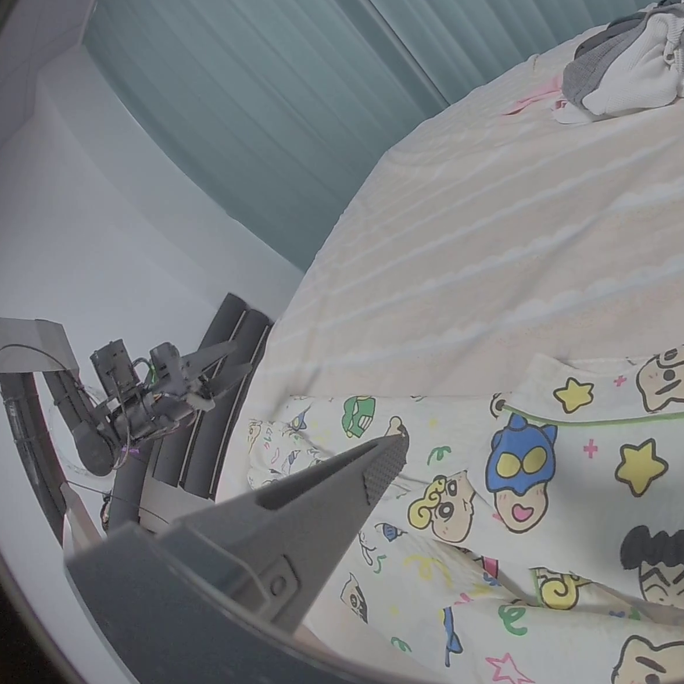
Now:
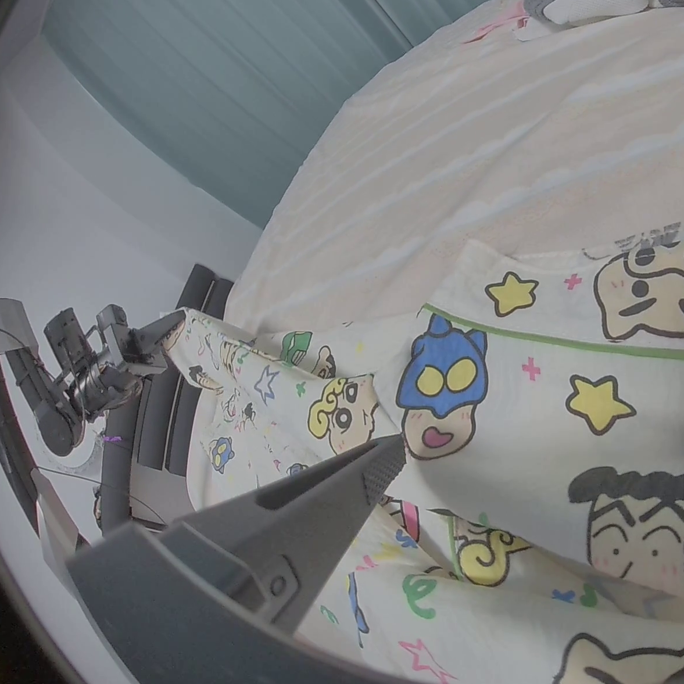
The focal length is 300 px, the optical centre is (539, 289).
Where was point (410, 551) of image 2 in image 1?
[497, 588]
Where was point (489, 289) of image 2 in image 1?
[556, 392]
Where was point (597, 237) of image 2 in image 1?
[640, 347]
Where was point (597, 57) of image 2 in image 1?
[634, 157]
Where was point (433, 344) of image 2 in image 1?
[512, 436]
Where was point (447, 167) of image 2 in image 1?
[503, 256]
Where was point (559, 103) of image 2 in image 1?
[604, 208]
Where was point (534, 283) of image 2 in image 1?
[591, 385]
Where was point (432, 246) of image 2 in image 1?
[497, 335]
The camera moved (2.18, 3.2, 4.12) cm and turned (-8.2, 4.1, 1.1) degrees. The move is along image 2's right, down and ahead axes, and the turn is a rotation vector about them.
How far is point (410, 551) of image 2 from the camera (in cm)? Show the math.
Same point in image 1: (497, 588)
Lens distortion: too large to triangulate
Depth by eye ≈ 8.6 cm
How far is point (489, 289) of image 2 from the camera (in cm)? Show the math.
Same point in image 1: (556, 392)
Lens distortion: small
With the camera's turn undone = (556, 392) rotated by (8.2, -4.1, -1.1) degrees = (536, 346)
Disparity in y = 346 − 289 = 57 px
Pixels from centre = 346 − 289 = 57 px
Depth = (focal length × move down − pixels from centre × move ahead) ÷ disparity = (300 × 3.2 − 57 × 4.12) ÷ 57 = (960 − 234.84) ÷ 57 = 725.16 ÷ 57 = 12.7 cm
